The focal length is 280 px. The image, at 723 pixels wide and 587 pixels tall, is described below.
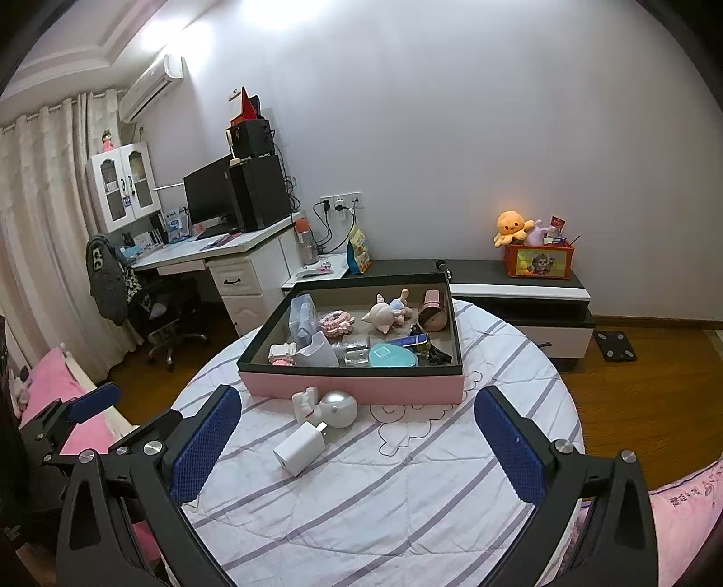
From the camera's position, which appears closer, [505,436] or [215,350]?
[505,436]

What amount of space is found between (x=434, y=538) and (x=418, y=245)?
1394 millimetres

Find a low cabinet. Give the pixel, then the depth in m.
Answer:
(519, 293), 1.009 m

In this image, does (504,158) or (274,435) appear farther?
(504,158)

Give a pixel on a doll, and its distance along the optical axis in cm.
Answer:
(386, 313), 42.1 cm

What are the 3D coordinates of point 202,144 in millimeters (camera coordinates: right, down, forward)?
(-1082, -1163, 1484)

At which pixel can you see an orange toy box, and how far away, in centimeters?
(537,259), 104.1 centimeters

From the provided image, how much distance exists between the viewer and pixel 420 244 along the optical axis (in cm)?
142.5

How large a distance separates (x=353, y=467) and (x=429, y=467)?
0.077 metres

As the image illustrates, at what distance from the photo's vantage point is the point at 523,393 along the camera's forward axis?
0.278 metres

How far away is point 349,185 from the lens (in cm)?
138.1

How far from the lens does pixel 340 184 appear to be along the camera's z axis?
1.390 m

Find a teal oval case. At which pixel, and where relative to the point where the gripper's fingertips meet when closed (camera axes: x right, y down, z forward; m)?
(392, 354), offset (0.043, 0.019, 0.207)

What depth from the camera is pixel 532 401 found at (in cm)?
26.4

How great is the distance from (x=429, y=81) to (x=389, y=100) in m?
0.226

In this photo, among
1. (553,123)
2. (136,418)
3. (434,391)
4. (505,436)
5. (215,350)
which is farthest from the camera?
(215,350)

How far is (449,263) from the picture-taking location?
1.350 metres

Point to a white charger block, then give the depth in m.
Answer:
(301, 447), 0.245 m

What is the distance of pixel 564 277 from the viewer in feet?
3.378

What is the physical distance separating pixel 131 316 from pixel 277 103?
1.639 metres

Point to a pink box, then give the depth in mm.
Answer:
[352,385], 309 mm

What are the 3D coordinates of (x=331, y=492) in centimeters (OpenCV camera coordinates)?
(-2.3, 17.8, 22.7)

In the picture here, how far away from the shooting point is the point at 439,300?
412 mm
